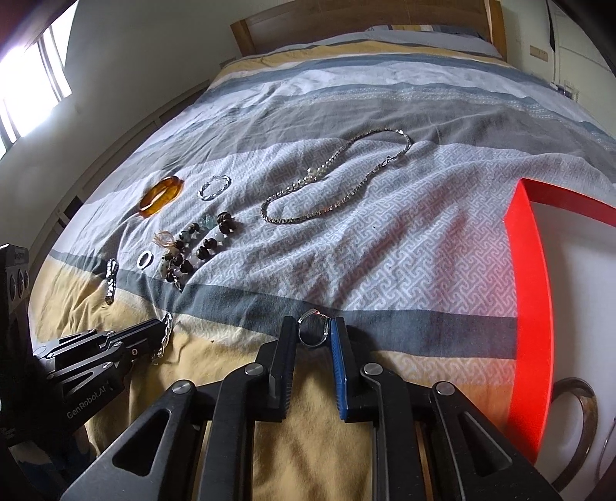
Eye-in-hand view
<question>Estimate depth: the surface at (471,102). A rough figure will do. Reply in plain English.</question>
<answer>Roughly 9 in from the viewpoint.</answer>
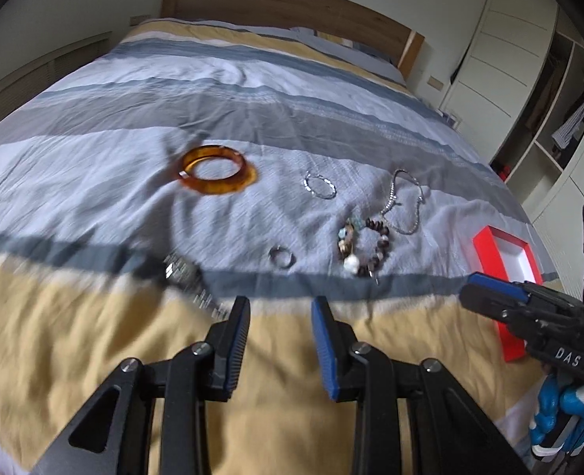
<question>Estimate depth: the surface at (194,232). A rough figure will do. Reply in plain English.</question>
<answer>Roughly 7 in from the viewpoint.</answer>
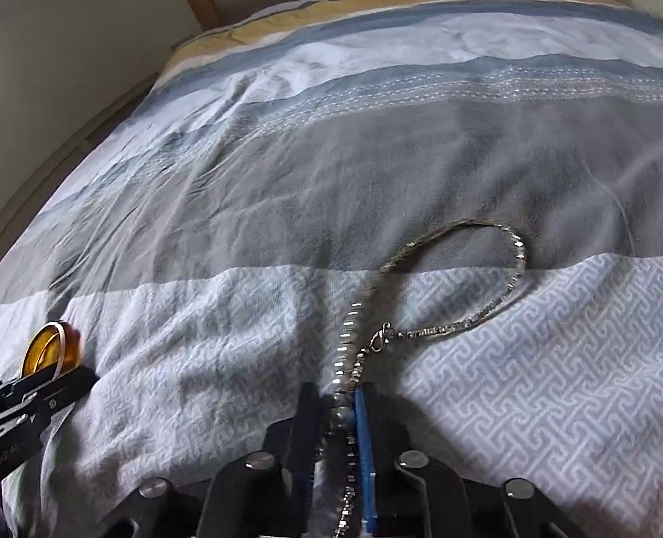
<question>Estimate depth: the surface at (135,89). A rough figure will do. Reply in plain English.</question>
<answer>Roughly 58 in from the viewpoint.</answer>
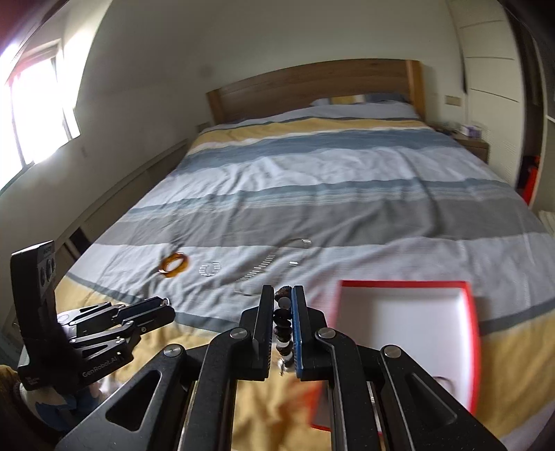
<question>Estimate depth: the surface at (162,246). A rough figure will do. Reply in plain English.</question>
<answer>Roughly 21 in from the viewpoint.</answer>
